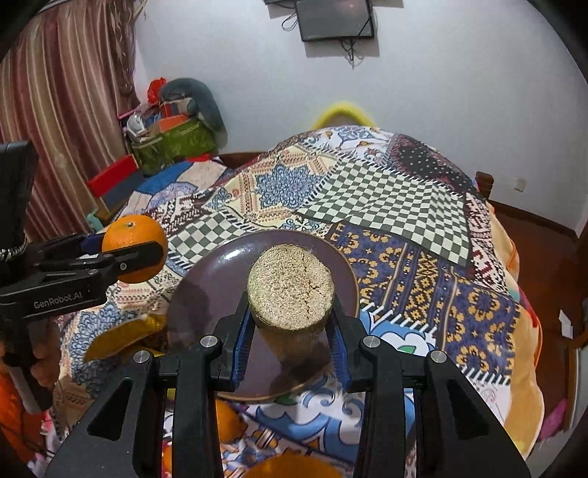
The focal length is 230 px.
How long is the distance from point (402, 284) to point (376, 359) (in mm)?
170

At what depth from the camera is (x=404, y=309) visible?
19.5cm

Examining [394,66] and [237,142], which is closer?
[394,66]

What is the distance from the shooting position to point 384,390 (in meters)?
0.050

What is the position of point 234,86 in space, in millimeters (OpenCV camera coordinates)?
(-357, -1068, 1249)

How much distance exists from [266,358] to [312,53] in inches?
55.26

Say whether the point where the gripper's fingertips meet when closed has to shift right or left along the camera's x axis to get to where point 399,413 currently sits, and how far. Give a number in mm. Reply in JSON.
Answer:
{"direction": "right", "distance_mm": 28}

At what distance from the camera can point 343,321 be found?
87mm

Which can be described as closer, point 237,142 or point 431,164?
point 431,164

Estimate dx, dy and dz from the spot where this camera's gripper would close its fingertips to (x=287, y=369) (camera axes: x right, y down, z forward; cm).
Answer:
(-0.1, 6.2, 3.1)

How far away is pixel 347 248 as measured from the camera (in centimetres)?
27.1

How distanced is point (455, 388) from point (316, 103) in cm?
143.2

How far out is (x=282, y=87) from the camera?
3.819 feet

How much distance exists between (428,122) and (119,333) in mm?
1453

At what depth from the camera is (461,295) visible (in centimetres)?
18.1

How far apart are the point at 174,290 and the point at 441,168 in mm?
533

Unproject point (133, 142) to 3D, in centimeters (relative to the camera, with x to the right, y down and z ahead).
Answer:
(-122.9, -81.3, 137.7)

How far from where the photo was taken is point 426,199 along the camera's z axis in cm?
31.9

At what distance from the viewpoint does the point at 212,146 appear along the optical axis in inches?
63.15

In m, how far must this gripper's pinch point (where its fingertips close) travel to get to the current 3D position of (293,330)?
0.042

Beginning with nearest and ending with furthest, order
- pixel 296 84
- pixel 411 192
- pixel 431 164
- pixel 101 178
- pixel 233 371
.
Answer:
pixel 233 371, pixel 411 192, pixel 431 164, pixel 101 178, pixel 296 84

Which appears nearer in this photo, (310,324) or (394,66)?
(310,324)

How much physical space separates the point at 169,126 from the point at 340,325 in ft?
5.355

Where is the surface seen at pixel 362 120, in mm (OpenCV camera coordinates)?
(437, -715, 1134)

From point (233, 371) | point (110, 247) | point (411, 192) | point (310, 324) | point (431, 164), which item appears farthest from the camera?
point (431, 164)

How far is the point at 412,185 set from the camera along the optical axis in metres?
0.366

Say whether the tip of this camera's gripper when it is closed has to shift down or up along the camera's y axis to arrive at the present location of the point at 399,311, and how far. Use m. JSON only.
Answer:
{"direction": "down", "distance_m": 0.028}
